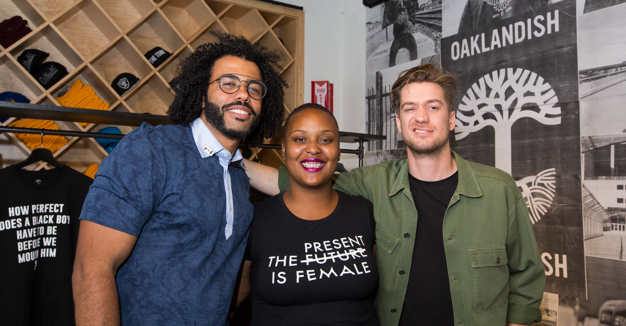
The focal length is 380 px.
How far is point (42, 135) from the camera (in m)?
1.78
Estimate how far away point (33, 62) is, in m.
2.62
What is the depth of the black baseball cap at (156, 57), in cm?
304.7
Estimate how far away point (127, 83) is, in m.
2.90
